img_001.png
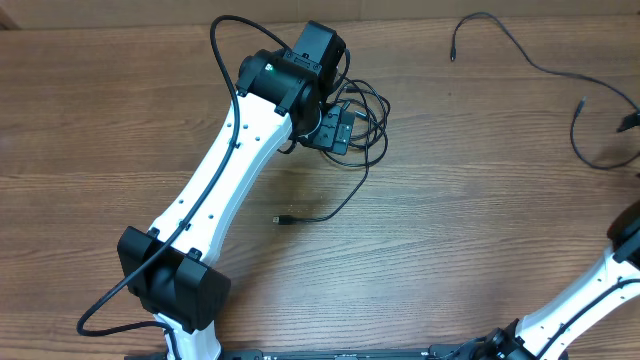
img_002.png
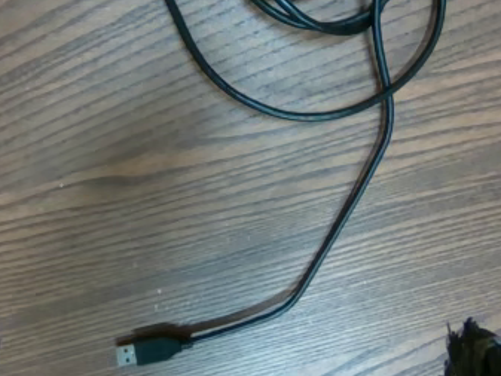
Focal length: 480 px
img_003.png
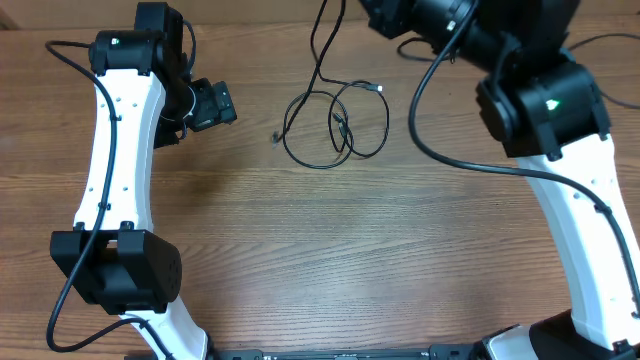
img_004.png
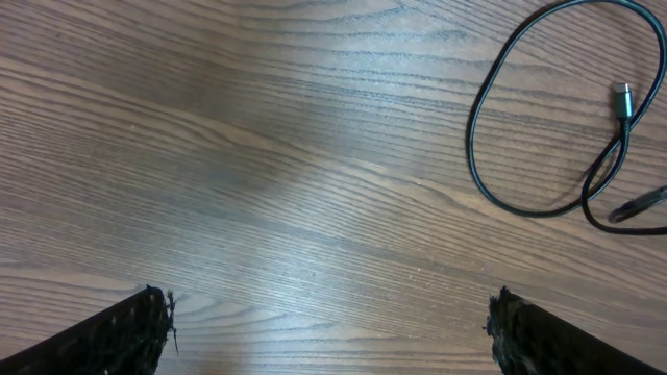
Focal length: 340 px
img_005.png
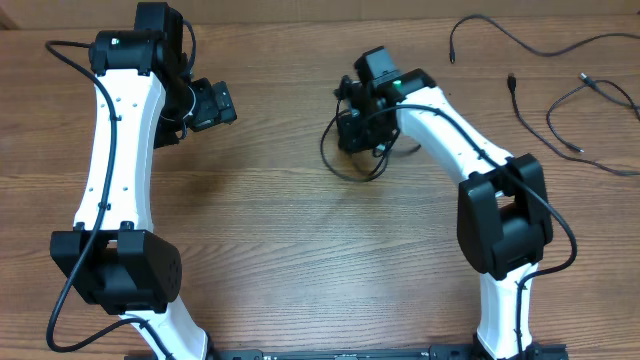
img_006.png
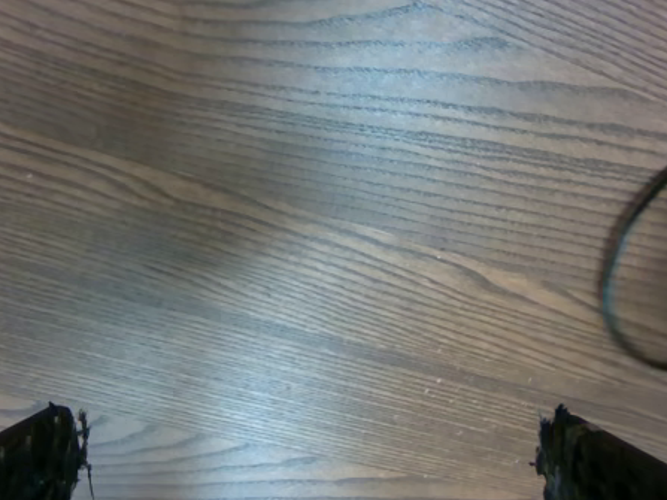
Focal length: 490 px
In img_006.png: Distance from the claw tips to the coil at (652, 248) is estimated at 12.0 inches.
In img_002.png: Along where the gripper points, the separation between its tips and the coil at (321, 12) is 8.6 inches.
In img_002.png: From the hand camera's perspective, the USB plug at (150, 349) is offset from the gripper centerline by 6.1 inches down.
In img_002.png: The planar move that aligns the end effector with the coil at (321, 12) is 2.1 inches to the right and 1.4 inches up.
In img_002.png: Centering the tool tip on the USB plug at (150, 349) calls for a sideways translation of 1.9 inches to the left.
